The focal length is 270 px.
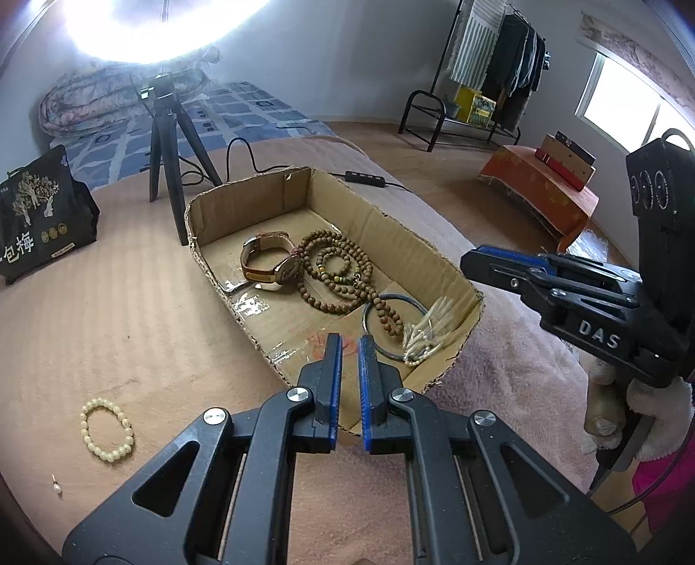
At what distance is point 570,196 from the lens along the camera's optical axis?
40.28 inches

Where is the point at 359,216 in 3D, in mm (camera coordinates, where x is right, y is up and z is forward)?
(13, 65, 292)

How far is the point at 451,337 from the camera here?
0.22 m

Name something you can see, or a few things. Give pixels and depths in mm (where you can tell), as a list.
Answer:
- cream bracelet (107,428)
- open brown cardboard box (426,256): 251 mm
- watch (272,260)
- bangle (365,321)

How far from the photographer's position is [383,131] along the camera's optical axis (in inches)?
67.19

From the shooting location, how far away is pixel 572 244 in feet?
3.47

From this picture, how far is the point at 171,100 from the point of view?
199mm

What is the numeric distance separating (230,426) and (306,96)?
5.954ft

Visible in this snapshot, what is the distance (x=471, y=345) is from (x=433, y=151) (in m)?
1.72

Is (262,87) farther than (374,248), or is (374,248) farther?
(262,87)

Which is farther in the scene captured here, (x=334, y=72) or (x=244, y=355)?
(x=334, y=72)

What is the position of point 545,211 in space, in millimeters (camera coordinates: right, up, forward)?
(1098, 356, 1159)

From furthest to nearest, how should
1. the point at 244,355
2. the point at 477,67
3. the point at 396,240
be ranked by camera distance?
1. the point at 477,67
2. the point at 396,240
3. the point at 244,355

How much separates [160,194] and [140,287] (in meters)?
0.19

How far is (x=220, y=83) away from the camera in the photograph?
3.458 feet

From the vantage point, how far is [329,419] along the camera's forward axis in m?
0.07

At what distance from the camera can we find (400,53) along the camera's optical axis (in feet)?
4.69

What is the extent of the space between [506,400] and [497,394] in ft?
0.04
